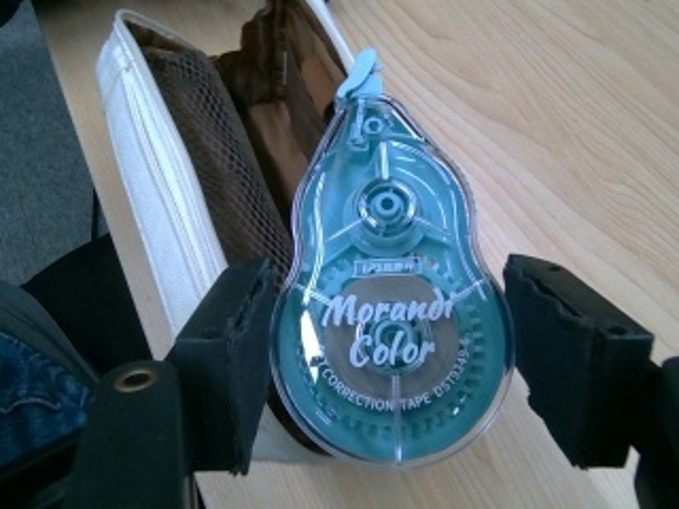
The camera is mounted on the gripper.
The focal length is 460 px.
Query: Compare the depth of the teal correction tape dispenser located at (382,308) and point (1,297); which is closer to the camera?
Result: teal correction tape dispenser located at (382,308)
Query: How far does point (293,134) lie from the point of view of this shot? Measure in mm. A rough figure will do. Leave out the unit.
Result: 275
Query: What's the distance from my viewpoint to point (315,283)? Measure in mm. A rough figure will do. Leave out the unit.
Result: 88
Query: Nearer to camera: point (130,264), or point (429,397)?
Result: point (429,397)
